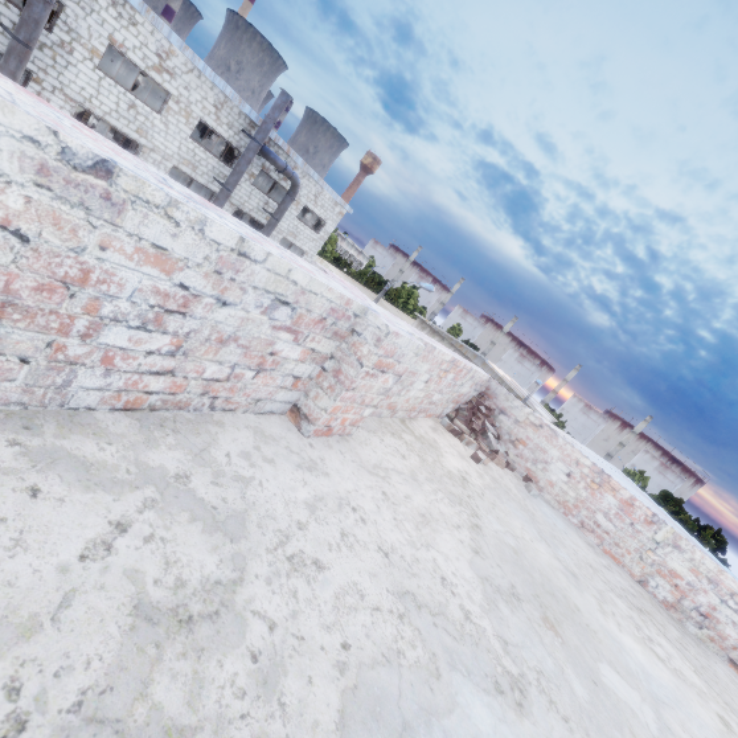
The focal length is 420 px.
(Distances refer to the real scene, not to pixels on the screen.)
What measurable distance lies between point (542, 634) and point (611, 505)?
153 inches

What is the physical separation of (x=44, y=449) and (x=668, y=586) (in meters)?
6.63

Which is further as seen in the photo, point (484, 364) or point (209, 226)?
point (484, 364)

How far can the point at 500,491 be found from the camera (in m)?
4.55

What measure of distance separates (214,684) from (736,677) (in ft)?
20.9

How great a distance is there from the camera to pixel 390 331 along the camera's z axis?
89.4 inches

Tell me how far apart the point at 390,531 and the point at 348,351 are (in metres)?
0.99

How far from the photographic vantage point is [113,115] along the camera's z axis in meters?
17.6

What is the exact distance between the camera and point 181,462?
155 cm

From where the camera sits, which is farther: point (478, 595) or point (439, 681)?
point (478, 595)

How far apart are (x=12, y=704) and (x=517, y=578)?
9.19 ft

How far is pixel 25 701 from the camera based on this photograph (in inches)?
28.8

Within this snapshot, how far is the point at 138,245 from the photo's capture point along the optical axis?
119cm

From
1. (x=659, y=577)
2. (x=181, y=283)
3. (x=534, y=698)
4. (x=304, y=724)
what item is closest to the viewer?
(x=304, y=724)

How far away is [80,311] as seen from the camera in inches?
46.8

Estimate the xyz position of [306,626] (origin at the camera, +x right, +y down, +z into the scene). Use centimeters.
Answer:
(-20, 82, 131)

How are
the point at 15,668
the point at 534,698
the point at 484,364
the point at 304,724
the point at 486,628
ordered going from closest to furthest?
1. the point at 15,668
2. the point at 304,724
3. the point at 534,698
4. the point at 486,628
5. the point at 484,364

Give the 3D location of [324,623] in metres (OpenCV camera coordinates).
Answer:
(-0.15, 0.85, 1.37)

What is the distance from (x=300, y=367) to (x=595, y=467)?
5034mm

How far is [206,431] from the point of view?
1819 mm

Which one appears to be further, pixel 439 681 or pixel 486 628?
pixel 486 628

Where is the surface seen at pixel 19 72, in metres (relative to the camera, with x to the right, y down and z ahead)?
(-11.64, -9.85, 13.90)

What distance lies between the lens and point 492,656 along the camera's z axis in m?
1.88
